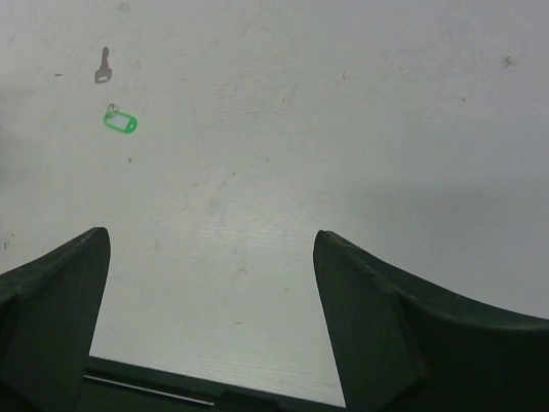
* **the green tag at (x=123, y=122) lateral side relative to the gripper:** left
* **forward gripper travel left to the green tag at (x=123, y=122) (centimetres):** 30.0
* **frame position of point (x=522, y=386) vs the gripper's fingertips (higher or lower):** lower
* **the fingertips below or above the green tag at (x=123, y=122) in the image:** below
